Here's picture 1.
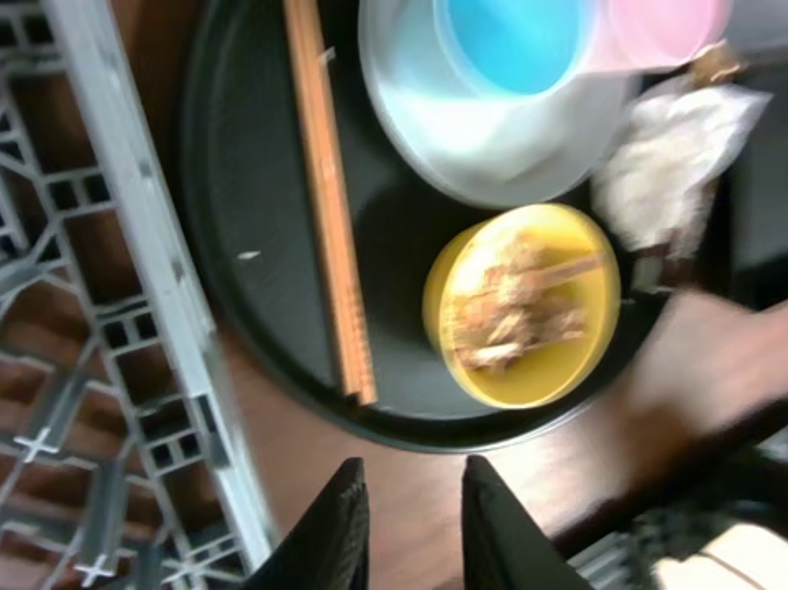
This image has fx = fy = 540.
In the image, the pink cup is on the right.
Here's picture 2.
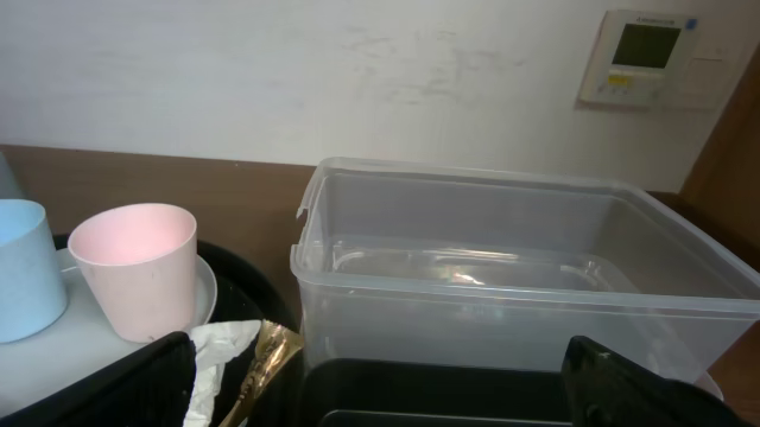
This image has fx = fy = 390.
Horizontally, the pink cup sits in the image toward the left.
